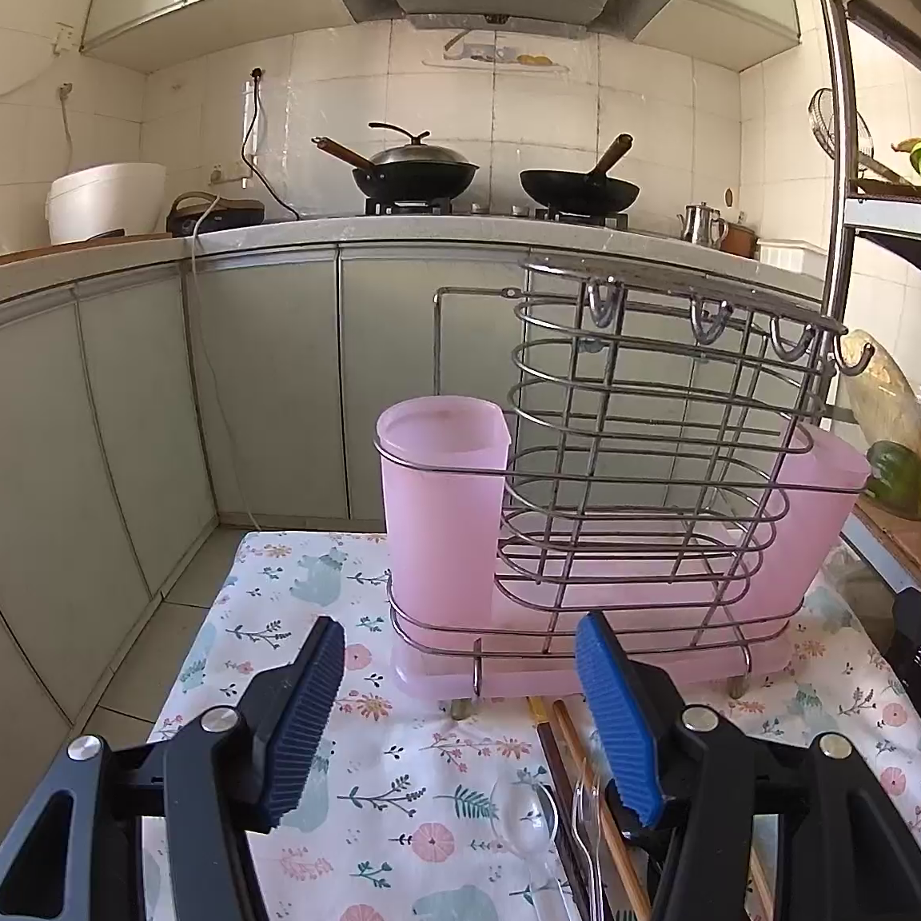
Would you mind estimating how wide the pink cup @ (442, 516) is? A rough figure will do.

about 5 cm

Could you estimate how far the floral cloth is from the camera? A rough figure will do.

about 17 cm

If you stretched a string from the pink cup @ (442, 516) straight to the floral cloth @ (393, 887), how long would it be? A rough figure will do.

about 18 cm

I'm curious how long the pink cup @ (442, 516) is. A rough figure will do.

about 12 cm

